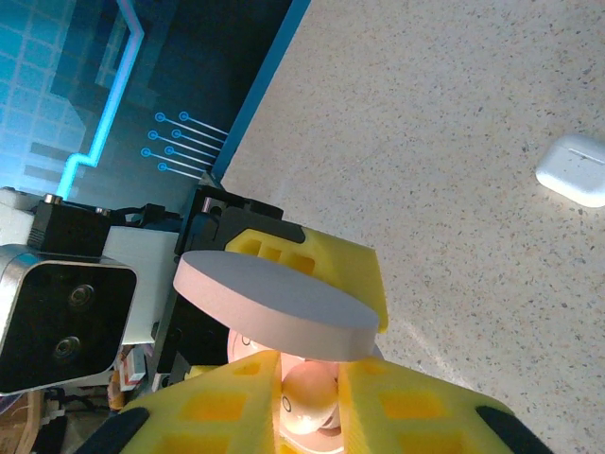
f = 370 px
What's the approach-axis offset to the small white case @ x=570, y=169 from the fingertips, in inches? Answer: 8.0 in
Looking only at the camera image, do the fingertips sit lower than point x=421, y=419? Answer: no
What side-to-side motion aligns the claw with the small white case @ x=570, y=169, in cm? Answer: 20.1 cm right
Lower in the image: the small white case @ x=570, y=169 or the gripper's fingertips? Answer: the gripper's fingertips
